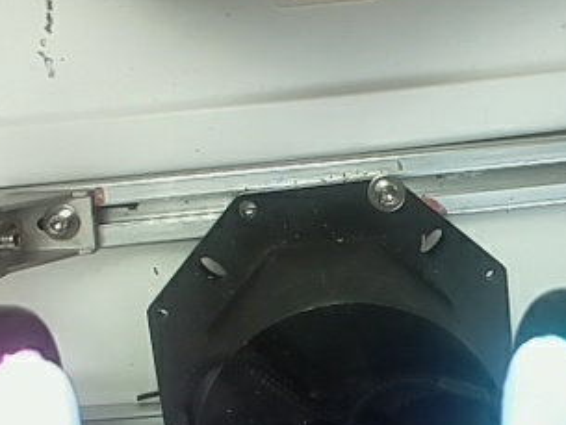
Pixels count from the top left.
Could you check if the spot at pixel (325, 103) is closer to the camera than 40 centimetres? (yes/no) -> yes
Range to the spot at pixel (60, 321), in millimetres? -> Roughly 269 millimetres.
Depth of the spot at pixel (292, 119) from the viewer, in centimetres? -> Estimated at 26.2 centimetres.
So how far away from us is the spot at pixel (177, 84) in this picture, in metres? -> Roughly 0.258 metres.
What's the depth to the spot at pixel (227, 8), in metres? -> Depth: 0.256 metres.
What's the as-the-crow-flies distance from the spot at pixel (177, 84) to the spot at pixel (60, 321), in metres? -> 0.115 metres or so.
